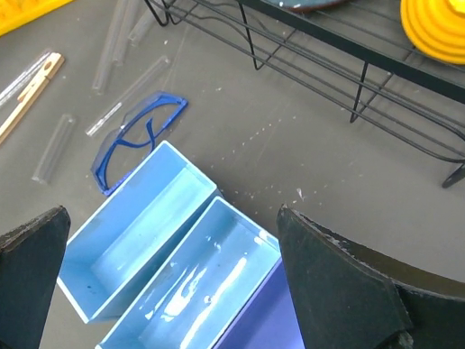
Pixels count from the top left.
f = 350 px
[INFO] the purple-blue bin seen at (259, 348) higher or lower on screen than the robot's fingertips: lower
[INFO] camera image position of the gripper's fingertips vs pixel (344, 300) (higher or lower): higher
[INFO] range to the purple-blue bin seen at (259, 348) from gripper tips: 24 cm
